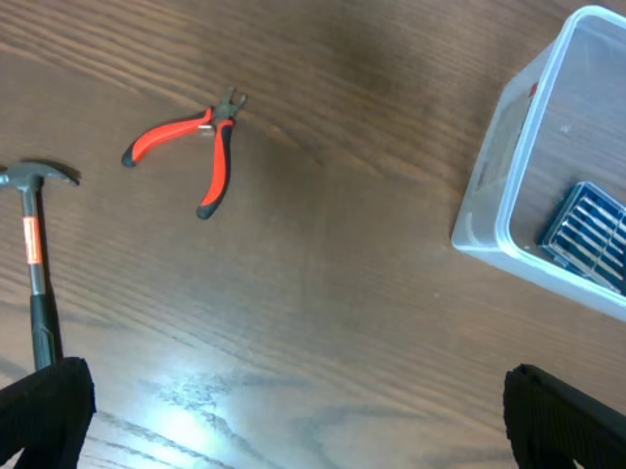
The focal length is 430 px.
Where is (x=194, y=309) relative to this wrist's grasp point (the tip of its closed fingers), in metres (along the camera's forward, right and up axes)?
(0.238, -0.090, -0.026)

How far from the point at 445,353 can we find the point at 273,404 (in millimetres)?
148

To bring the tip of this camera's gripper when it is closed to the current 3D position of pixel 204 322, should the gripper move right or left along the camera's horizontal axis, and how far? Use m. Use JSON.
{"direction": "left", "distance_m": 0.082}

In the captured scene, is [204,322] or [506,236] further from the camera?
[204,322]

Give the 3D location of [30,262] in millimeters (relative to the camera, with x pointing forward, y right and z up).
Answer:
(314, -216, -21)

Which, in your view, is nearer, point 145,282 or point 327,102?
point 145,282

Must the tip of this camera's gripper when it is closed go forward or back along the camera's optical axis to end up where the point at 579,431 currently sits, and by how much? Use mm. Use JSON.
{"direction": "back", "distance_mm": 23}

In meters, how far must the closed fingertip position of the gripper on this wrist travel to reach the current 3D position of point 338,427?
0.27

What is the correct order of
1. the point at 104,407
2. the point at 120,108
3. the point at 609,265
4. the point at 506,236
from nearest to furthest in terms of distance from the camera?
the point at 506,236
the point at 104,407
the point at 120,108
the point at 609,265

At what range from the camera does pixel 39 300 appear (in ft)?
1.03

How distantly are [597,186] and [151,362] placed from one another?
1.351ft

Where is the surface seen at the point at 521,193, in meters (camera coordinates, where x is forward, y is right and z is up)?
(0.375, 0.182, 0.036)

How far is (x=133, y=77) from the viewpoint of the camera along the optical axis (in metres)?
0.34

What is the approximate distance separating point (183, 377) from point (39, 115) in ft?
0.79

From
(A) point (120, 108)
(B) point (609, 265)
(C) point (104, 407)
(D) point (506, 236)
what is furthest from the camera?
(B) point (609, 265)

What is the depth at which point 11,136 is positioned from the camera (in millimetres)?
327

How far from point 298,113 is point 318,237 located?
0.350 ft

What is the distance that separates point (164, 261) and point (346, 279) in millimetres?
147

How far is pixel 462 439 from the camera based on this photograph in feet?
1.15

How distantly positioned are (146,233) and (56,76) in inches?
5.90

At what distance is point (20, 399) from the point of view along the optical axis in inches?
2.81

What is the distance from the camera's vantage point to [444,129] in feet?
1.23

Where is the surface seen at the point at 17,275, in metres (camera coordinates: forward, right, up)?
(0.318, -0.229, -0.032)

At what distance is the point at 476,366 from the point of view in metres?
0.36

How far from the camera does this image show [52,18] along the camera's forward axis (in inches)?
13.40

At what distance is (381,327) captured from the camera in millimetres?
351

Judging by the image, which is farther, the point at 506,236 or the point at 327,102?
the point at 327,102
